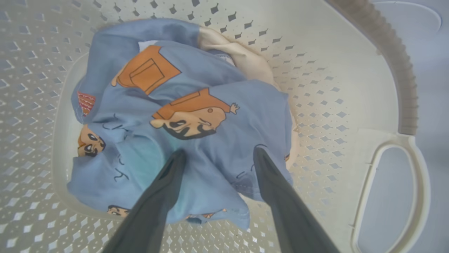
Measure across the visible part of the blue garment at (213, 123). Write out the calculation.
True span ≈ 17.9 cm
Edges: (74, 113), (291, 130)
Span in the image = sqrt((291 - 74)^2 + (130 - 113)^2) = 218 px
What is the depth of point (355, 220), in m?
0.140
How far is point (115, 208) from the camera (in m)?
0.130
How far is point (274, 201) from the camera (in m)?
0.071
